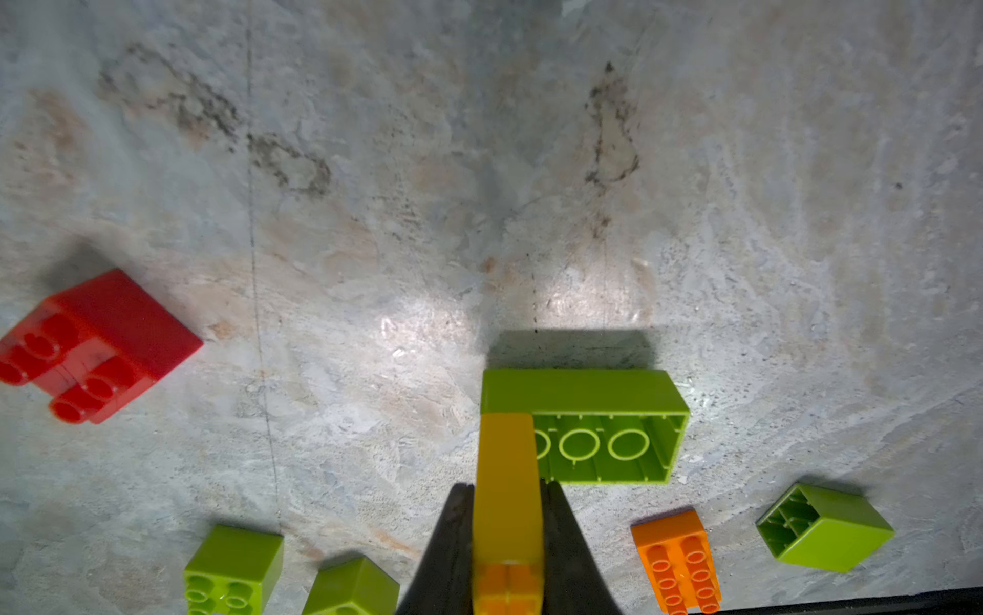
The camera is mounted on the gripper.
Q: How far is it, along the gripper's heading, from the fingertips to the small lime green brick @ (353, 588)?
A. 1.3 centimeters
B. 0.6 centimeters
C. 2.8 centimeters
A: C
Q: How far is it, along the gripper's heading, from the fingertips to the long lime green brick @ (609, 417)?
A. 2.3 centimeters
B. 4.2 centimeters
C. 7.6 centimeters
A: A
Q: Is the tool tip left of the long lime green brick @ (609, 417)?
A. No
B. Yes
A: B
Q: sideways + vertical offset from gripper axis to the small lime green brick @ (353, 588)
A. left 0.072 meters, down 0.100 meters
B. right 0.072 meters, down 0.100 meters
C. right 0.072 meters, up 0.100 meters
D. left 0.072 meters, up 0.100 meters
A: A
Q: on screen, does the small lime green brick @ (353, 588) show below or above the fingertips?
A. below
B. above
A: A
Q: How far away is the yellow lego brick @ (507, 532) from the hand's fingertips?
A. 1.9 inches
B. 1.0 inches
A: B
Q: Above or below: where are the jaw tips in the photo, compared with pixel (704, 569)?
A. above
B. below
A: A
